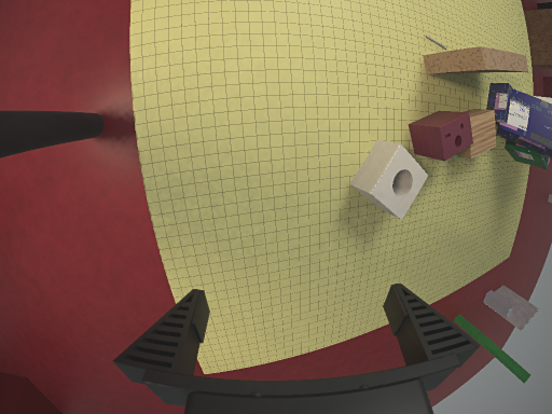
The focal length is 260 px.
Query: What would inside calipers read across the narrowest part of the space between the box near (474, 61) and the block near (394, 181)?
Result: Approx. 0.124 m
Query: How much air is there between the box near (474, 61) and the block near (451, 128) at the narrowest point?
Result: Approx. 0.052 m
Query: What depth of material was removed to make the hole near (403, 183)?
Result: Approx. 0.027 m
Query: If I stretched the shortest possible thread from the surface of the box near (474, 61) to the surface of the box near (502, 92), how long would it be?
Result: Approx. 0.036 m
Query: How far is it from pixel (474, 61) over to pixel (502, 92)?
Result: Approx. 0.188 m
